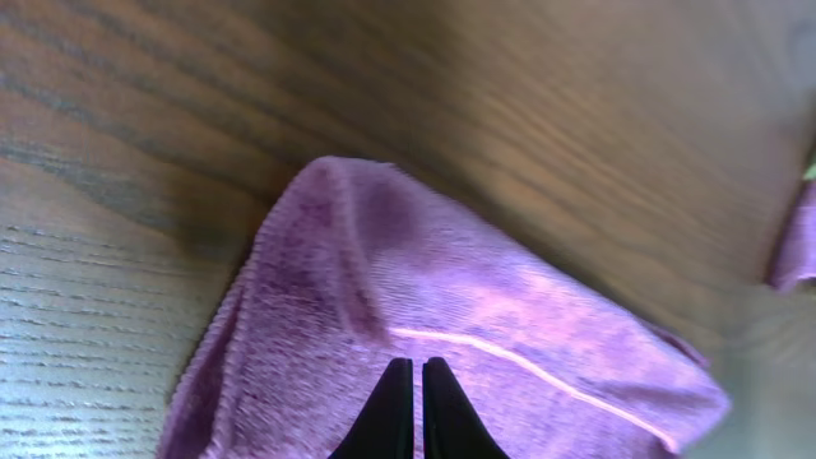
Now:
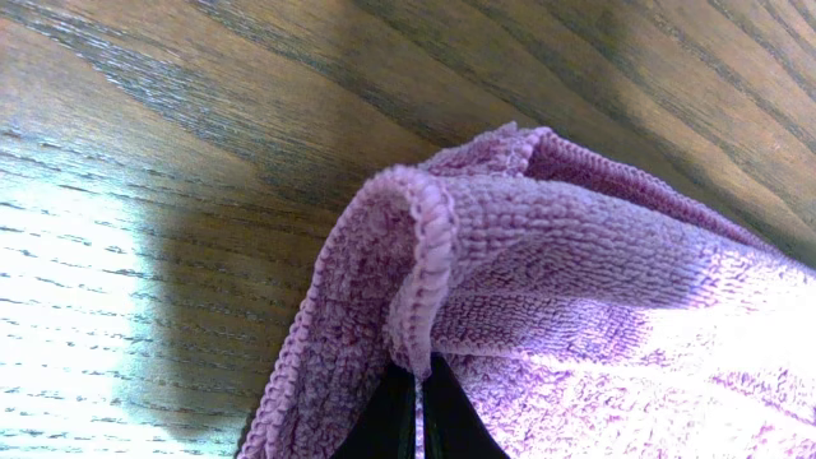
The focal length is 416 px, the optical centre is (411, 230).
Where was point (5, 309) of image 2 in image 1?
out of view
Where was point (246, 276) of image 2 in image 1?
[170, 310]
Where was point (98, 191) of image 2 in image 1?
[69, 261]
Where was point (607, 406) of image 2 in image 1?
hidden
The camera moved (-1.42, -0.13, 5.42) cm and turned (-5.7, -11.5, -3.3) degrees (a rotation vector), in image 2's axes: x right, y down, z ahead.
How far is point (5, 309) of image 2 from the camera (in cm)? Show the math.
In image 1: out of view, so can't triangulate
Estimated depth ≈ 6.7 cm
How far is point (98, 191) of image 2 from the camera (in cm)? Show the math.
In image 1: (69, 261)
Lens distortion: small
Without the rotation = (69, 261) rotated by (5.7, 11.5, 3.3) degrees = (191, 203)
Parallax in x = 191 - 98 = 93 px
Pixels from centre = 191 - 411 = -220 px
Depth = (focal length × move right - pixels from centre × move ahead) / parallax = (416 × (-1.42) - (-220) × 5.42) / 93 = (-590.72 - (-1192.4)) / 93 = 601.68 / 93 = 6.5 cm
